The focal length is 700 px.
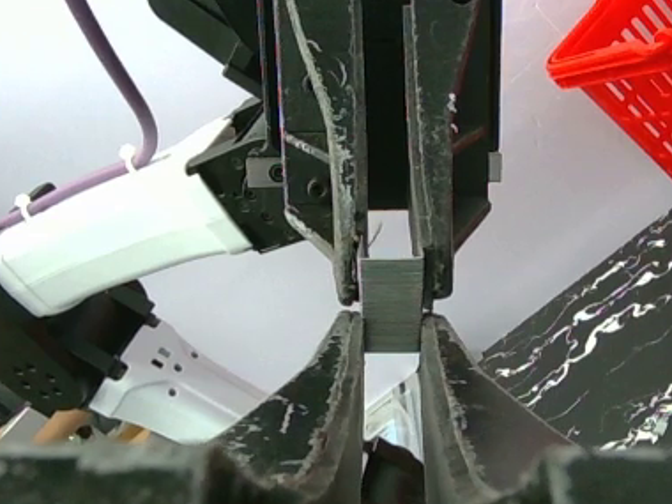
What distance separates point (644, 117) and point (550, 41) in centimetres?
17.5

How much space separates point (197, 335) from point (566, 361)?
429 mm

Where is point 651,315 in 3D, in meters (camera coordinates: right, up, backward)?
(0.297, -0.060, -0.627)

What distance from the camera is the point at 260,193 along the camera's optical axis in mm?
324

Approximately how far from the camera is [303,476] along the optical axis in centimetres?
6.7

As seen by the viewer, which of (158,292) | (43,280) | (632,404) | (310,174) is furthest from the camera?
(158,292)

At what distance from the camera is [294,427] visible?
0.283 feet

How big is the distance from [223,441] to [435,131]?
0.290 feet

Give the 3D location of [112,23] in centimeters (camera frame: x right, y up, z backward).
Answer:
(-21.4, 22.0, -68.5)

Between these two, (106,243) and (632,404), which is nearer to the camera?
(106,243)

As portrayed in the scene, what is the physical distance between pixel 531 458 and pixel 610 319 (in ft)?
2.132

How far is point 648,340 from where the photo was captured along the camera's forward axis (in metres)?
0.610

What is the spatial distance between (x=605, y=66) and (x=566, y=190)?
0.263m

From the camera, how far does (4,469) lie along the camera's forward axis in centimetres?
3.6

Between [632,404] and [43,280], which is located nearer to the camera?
[43,280]

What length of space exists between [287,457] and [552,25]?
0.687 metres

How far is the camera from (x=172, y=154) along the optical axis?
363mm

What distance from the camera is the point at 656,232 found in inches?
27.77

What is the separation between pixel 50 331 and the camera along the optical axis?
1.475 feet

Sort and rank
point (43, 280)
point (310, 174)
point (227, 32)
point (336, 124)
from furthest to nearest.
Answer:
point (43, 280)
point (227, 32)
point (310, 174)
point (336, 124)

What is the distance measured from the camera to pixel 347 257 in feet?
0.473

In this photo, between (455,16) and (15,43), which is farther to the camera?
(15,43)

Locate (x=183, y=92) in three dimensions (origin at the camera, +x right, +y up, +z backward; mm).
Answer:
(-152, 160, -710)
